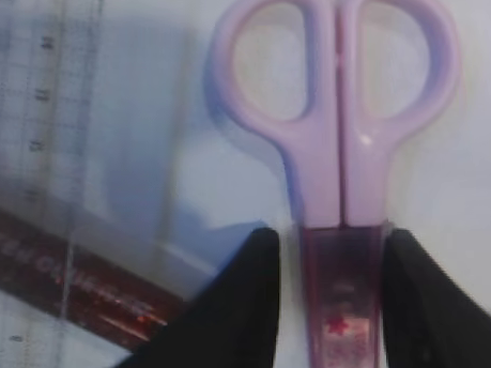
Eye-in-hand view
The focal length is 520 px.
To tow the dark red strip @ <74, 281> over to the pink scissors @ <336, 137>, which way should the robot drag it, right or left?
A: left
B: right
B

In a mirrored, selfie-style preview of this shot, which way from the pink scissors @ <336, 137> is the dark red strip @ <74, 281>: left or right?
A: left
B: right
B

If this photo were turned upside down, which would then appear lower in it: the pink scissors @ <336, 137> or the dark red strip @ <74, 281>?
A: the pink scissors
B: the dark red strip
A

